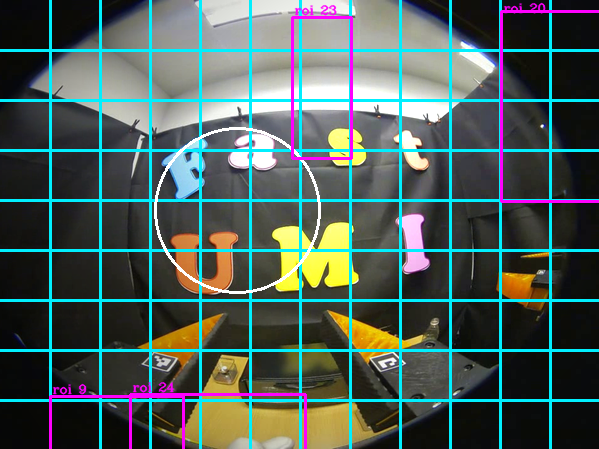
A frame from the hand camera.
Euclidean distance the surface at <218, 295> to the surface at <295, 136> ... 913 mm
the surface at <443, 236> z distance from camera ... 828 mm
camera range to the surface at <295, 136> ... 917 mm
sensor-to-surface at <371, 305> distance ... 742 mm
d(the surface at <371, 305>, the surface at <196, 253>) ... 789 mm
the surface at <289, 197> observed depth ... 850 mm
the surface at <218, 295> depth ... 713 mm
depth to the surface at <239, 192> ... 840 mm
